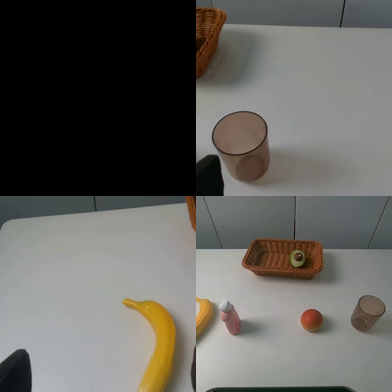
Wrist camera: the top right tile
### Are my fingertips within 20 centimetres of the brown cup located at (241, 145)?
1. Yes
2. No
2

